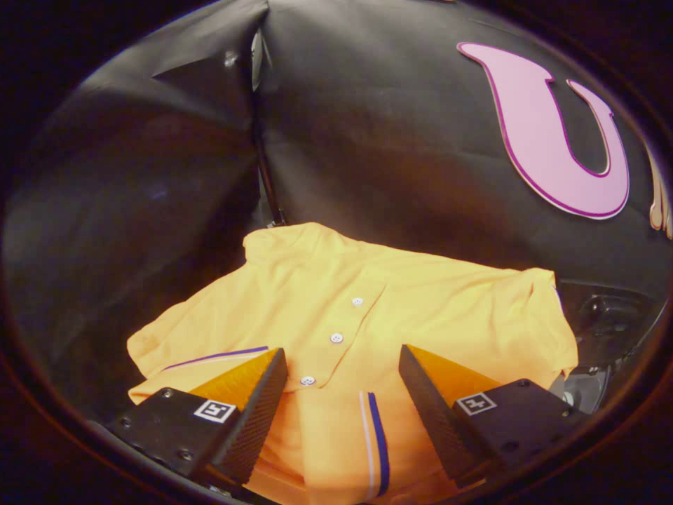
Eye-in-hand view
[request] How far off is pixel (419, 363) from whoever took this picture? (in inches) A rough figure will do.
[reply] Roughly 4 inches.
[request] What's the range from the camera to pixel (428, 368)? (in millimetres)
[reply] Roughly 96 millimetres.
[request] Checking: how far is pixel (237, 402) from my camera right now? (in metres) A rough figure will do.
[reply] Roughly 0.07 metres.
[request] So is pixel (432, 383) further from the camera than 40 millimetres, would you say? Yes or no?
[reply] Yes.
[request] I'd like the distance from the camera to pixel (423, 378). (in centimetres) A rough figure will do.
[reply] Roughly 9 centimetres.
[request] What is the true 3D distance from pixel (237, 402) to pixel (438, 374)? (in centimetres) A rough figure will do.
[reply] Roughly 9 centimetres.
